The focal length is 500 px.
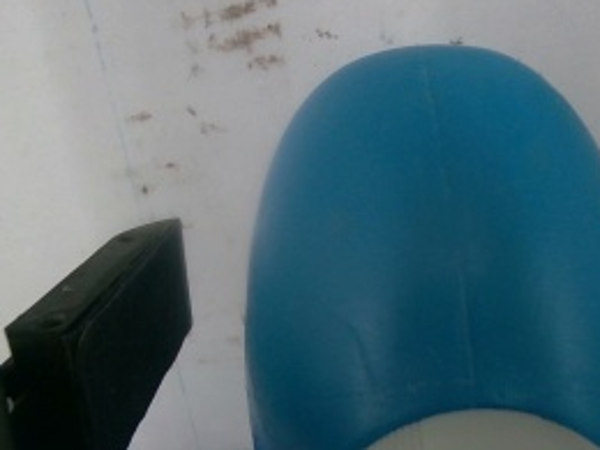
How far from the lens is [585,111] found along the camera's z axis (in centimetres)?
19.7

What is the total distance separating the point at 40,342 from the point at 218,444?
22.4cm

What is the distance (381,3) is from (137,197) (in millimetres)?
133

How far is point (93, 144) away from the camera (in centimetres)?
22.4

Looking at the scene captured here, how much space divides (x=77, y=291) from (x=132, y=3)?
0.168 meters

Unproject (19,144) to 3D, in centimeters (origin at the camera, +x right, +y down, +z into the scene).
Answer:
(-12.3, -3.6, 22.9)

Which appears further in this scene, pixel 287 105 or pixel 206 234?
pixel 206 234

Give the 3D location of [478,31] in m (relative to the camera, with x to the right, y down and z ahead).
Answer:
(0.072, -0.078, 0.193)

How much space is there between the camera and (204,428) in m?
0.262

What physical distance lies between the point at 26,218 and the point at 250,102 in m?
0.118

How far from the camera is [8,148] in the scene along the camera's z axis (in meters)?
0.230

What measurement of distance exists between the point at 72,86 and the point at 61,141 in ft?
0.082

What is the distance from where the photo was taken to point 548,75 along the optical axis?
0.195m

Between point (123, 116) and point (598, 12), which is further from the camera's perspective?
point (123, 116)

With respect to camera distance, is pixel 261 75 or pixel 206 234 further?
pixel 206 234

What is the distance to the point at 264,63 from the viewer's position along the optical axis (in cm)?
20.6

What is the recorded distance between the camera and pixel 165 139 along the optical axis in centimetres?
22.0

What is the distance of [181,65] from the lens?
8.27 inches

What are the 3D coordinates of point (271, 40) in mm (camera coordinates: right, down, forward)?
(-11, -75, 203)

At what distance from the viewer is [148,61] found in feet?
0.692
